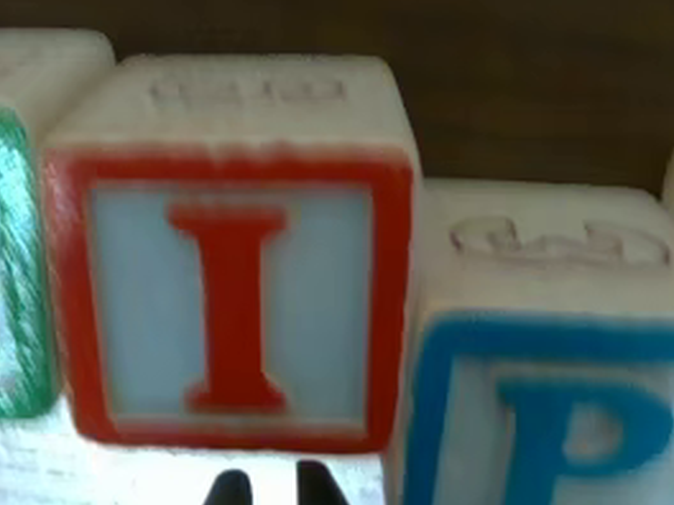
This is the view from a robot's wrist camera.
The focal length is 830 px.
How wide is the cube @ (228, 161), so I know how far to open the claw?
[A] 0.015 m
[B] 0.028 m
B
